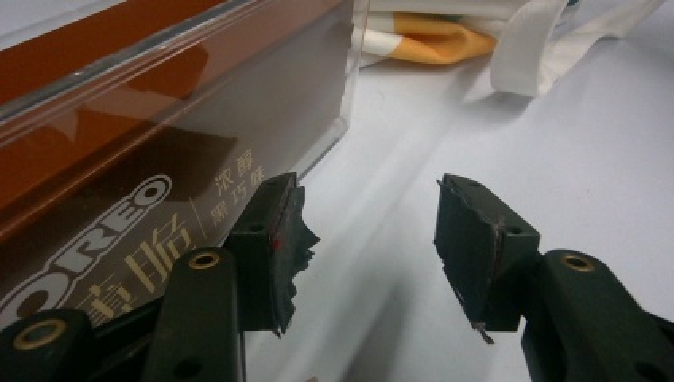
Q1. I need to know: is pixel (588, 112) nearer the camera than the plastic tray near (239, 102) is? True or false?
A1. false

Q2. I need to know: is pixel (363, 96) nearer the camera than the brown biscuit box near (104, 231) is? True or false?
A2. false

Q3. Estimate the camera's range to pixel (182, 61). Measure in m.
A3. Close to 0.068 m.

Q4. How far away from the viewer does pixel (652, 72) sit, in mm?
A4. Maybe 220 mm.

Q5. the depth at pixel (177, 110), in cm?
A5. It's 7.3 cm away.

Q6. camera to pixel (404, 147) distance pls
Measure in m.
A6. It's about 0.161 m away.

